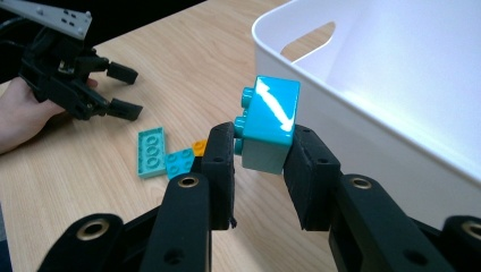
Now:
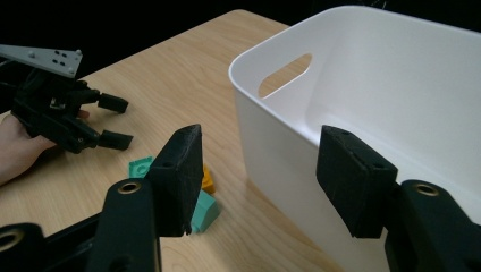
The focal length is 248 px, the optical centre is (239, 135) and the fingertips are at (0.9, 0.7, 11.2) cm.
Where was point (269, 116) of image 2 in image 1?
[301, 77]
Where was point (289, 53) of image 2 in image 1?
[313, 20]
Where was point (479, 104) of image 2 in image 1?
out of view
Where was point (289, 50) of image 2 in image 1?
[313, 16]
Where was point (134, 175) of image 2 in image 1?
[143, 145]
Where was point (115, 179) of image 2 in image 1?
[124, 149]
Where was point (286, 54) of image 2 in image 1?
[309, 21]
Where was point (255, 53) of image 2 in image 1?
[280, 14]
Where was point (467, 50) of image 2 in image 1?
out of view
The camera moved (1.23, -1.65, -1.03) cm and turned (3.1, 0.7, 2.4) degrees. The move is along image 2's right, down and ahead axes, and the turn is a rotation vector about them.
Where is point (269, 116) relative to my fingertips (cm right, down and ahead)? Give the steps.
Same point in image 1: (301, 77)
Lens distortion: small
Corrected for the turn = (301, 77) rotated by (-3.1, -0.7, -2.4) degrees = (295, 89)
Disparity in y = 89 - 116 = -27 px
Pixels from centre = 89 - 135 = -46 px
Depth = (focal length × move down - pixels from centre × move ahead) / disparity = (248 × (-1.65) - (-46) × (-1.03)) / (-27) = (-409.2 - 47.38) / (-27) = -456.58 / (-27) = 16.9 cm
Right of the camera = (x - centre x) × depth / focal length = (269 - 239) × 16.9 / 248 = 2.0 cm
Down from the camera = (y - centre y) × depth / focal length = (116 - 135) × 16.9 / 248 = -1.3 cm
From the fingertips = (right, down, depth) - fingertips = (2.0, -1.3, 16.9) - (0.9, 0.7, 11.2) = (1.1, -2.0, 5.7) cm
Is that point where the fingertips would close? no
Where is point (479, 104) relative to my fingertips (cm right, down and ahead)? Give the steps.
Same point in image 1: out of view, so can't triangulate
Depth by eye ≈ 21.8 cm
Right of the camera ≈ 21.3 cm
Down from the camera ≈ -2.8 cm
From the fingertips = (right, down, depth) - fingertips = (21.3, -2.8, 21.8) - (0.9, 0.7, 11.2) = (20.4, -3.5, 10.6) cm
Is that point where the fingertips would close? no
